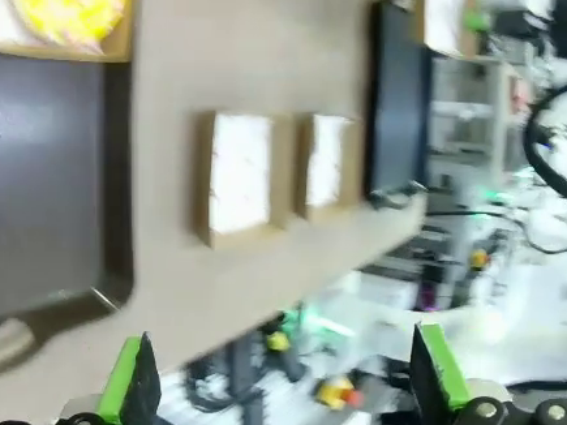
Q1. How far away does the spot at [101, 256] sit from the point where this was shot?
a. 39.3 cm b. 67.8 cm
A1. a

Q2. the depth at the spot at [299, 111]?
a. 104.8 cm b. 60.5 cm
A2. b

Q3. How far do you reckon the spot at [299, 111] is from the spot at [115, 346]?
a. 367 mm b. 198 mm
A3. a

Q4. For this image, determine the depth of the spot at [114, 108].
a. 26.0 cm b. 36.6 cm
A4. b

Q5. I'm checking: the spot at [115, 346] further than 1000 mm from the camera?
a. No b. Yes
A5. a

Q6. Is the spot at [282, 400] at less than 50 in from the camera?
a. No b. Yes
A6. b

